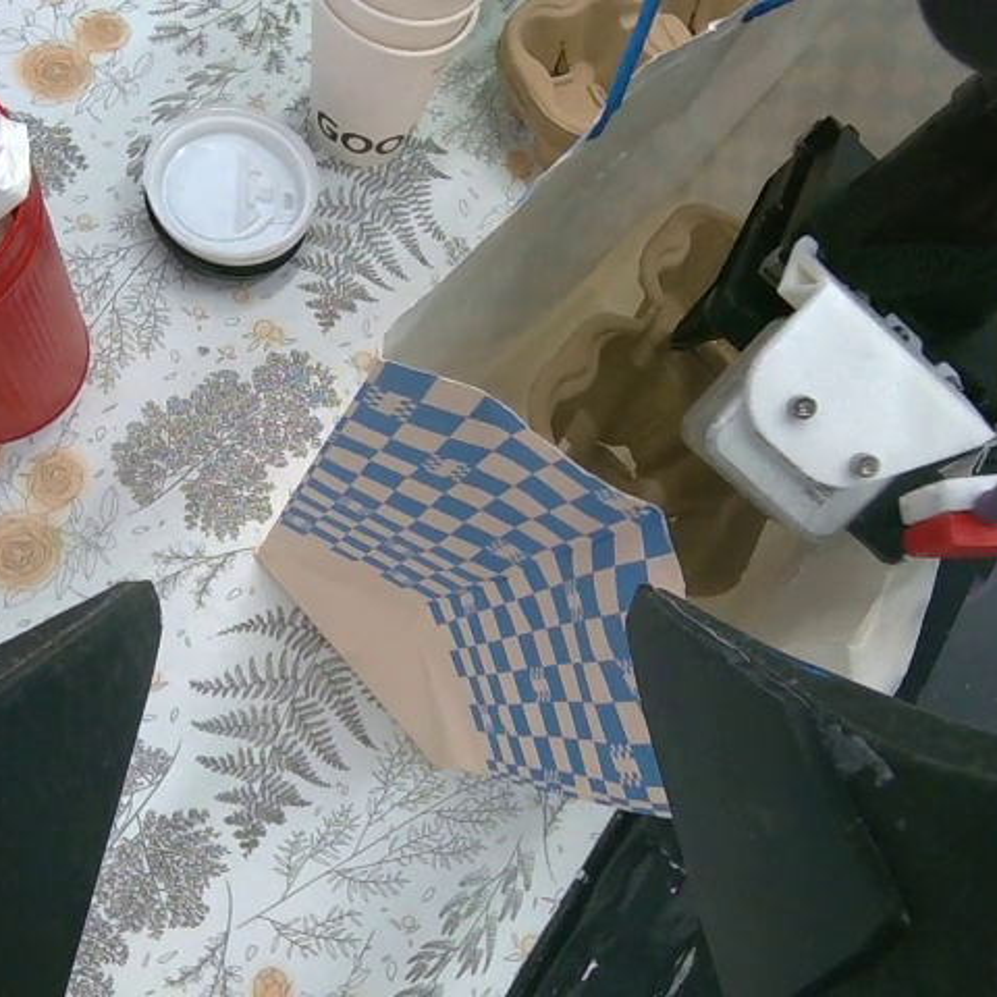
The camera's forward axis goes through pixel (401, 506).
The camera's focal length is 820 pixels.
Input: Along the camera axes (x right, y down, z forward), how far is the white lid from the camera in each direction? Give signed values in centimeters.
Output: [-9.5, -18.1, 45.3]
